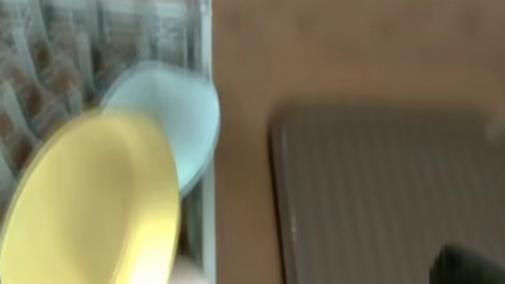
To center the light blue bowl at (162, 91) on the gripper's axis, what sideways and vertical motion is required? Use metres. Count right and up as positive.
[-0.041, -0.082]
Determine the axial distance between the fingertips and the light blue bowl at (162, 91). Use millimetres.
256
